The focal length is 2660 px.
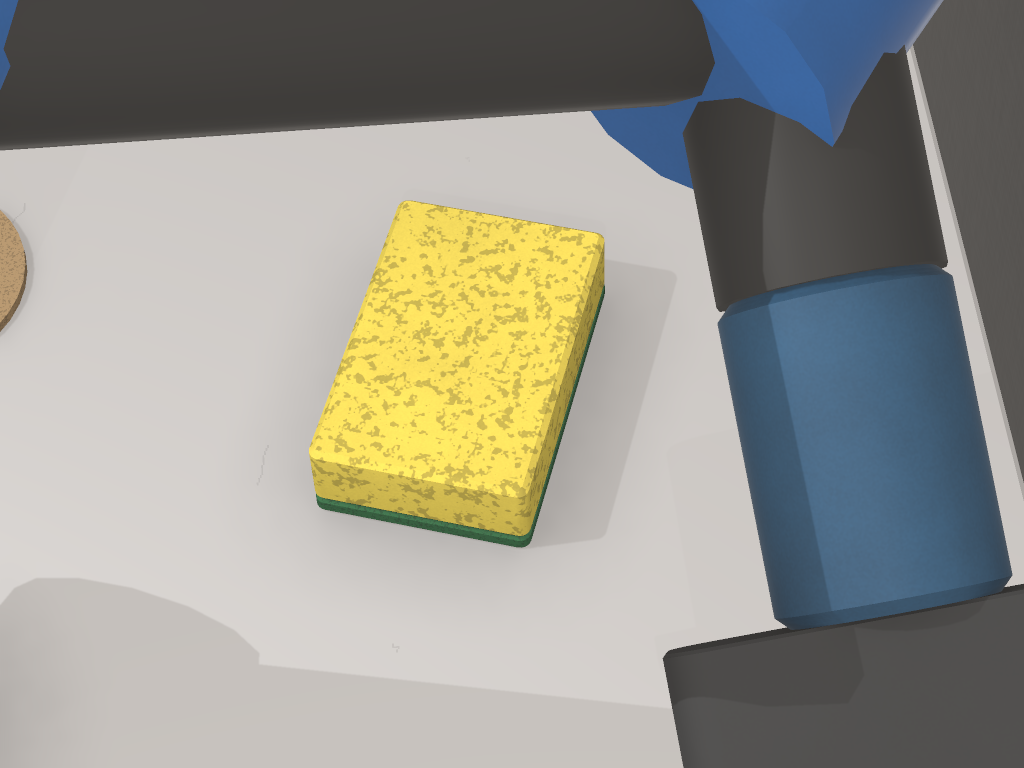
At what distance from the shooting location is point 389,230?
91.6 cm

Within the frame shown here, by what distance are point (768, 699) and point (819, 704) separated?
0.035ft

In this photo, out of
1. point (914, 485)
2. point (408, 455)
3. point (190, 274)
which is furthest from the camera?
point (190, 274)

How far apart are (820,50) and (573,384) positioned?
0.357 metres

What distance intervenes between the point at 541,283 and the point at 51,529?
18.3cm

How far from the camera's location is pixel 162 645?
33.61 inches

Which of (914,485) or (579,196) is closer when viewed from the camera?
(914,485)

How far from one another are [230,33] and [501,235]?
1.332 ft

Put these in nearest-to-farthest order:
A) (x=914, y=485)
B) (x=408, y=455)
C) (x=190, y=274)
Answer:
(x=914, y=485)
(x=408, y=455)
(x=190, y=274)

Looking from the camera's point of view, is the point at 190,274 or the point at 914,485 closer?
the point at 914,485

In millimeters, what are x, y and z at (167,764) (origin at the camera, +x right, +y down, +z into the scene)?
(-107, 118, 828)

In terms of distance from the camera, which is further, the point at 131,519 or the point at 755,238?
the point at 131,519

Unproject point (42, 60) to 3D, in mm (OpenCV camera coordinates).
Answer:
(-87, -60, 492)

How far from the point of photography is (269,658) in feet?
2.787

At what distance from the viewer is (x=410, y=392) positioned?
34.30 inches

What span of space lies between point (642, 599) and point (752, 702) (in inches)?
11.53

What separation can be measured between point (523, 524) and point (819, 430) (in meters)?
0.306

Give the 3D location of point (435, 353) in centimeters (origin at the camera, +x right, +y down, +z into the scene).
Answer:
(-2.5, -1.0, 88.1)

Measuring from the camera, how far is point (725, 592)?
85.9 cm

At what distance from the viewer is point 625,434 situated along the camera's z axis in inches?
35.34

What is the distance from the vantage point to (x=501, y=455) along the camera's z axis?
2.805ft

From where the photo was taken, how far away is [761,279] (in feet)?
1.865

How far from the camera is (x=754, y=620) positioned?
0.852 m
